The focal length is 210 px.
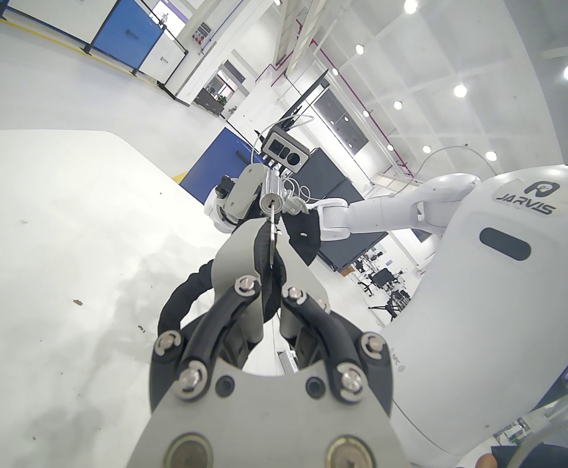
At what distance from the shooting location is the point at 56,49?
2.090 m

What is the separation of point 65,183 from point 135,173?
0.711 feet

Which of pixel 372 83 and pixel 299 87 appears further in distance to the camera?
pixel 299 87

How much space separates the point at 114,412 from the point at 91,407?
2.3 cm

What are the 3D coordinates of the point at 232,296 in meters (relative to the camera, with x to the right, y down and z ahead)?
(-0.016, 0.023, 0.085)

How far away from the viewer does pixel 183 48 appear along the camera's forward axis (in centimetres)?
414.8

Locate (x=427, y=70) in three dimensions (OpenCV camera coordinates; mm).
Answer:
(2830, -3023, 3560)

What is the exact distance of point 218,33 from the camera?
4.088 metres

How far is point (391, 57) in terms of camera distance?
3.931 metres

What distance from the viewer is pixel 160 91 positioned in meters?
4.571

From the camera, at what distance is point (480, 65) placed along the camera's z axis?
2.794m

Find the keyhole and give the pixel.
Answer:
(270, 204)

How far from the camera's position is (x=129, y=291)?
0.305 meters

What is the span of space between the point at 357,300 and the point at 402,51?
4967mm

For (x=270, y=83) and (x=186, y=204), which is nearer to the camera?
(x=186, y=204)

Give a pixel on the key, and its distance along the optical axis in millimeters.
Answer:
[272, 225], 135 millimeters

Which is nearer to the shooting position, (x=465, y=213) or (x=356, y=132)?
(x=465, y=213)

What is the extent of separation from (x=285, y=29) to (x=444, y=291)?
23.310 feet

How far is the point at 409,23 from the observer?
3.106 metres
